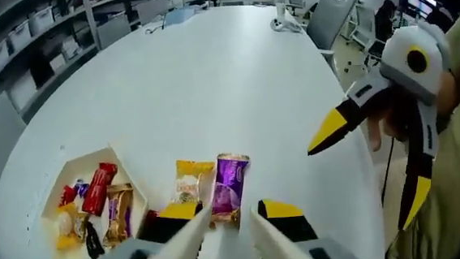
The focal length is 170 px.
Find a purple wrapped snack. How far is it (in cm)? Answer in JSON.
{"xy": [229, 188], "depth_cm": 16.9}
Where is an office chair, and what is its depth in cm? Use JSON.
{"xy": [330, 12], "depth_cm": 62.7}
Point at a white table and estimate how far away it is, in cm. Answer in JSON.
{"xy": [225, 69], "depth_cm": 37.9}
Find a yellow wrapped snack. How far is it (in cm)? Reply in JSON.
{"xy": [191, 179], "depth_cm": 18.0}
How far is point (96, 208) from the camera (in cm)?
15.1
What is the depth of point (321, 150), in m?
0.142
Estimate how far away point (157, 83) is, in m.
0.366
